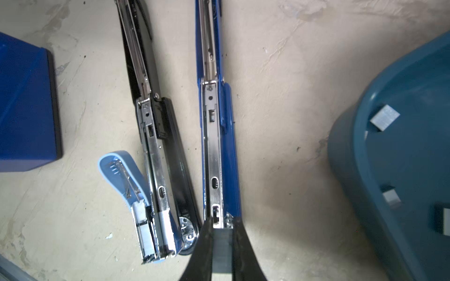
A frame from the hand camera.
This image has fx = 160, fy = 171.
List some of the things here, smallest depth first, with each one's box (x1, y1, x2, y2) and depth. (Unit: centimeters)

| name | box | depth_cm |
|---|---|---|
| blue stapler | [180, 0, 266, 281] | 8.1 |
| small white cube | [383, 189, 401, 207] | 12.7 |
| small white cube | [370, 105, 400, 131] | 13.1 |

